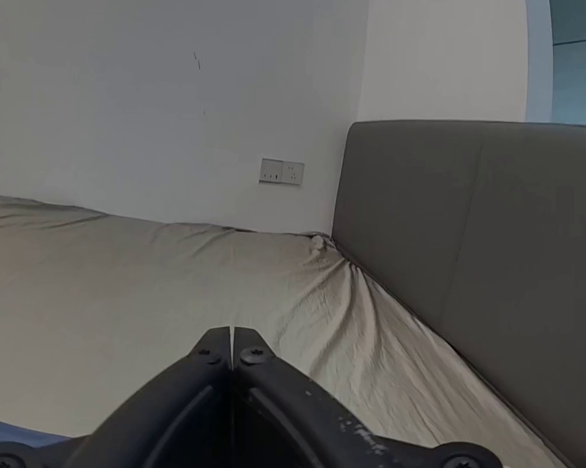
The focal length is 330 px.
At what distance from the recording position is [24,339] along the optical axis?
430mm

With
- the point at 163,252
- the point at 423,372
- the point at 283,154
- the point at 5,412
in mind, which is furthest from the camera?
the point at 283,154

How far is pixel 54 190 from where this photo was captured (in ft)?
3.58

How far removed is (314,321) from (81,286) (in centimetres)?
54.0

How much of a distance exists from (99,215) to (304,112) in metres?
0.92

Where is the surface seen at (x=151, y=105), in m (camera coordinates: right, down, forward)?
(-0.531, -0.485, 1.104)

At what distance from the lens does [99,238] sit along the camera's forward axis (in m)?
0.93

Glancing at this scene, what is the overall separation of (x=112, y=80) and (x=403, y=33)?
1100 mm

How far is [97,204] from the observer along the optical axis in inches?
45.67

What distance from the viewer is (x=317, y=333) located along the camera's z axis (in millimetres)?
701

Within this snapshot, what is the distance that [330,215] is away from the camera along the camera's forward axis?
1.43 metres

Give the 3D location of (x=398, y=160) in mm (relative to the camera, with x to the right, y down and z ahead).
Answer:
(315, -207, 933)

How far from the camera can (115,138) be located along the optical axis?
3.624 feet

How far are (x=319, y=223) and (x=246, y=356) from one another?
1348 mm

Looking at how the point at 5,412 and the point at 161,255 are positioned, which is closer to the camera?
the point at 5,412

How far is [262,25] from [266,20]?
31 mm

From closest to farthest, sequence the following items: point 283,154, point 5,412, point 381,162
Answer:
point 5,412 < point 381,162 < point 283,154

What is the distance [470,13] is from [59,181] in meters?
1.54

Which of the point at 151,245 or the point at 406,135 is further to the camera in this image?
the point at 151,245

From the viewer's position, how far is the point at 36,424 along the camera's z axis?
0.30 metres

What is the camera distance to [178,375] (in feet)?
0.26

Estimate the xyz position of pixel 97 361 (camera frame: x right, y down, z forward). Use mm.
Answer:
(-309, 223, 457)

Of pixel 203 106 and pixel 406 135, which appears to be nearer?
pixel 406 135
